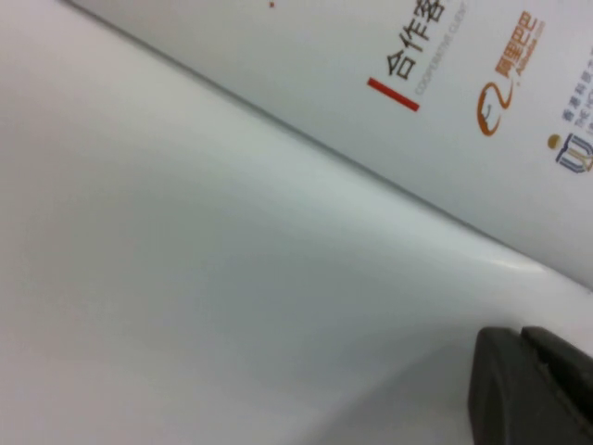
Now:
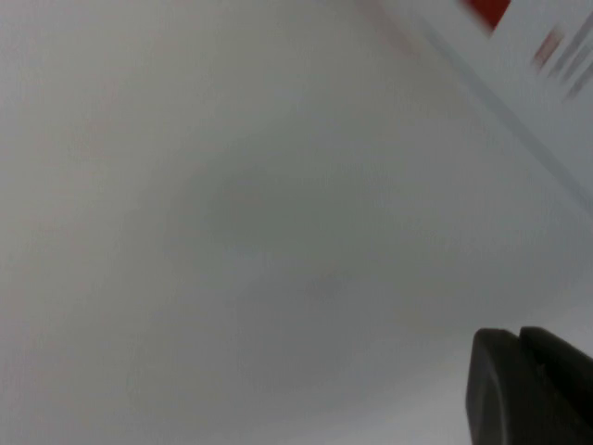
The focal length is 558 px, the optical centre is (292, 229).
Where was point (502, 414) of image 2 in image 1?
on the gripper
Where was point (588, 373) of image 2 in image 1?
on the gripper
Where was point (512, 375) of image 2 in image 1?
on the gripper
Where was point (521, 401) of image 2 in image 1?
on the gripper
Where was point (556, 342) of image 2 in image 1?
on the gripper
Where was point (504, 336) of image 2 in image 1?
on the gripper
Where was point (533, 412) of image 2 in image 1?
on the gripper
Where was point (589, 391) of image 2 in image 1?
on the gripper
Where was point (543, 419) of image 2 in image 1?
on the gripper
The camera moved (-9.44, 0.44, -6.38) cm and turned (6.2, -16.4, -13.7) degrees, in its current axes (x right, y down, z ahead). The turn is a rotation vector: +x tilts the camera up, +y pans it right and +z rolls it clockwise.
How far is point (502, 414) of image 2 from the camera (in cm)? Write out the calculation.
Match in image 1: it moves with the camera, so can't triangulate
Depth by eye ≈ 8.2 cm
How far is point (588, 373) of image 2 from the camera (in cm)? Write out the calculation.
Match in image 1: it moves with the camera, so can't triangulate
Depth by eye ≈ 9.0 cm
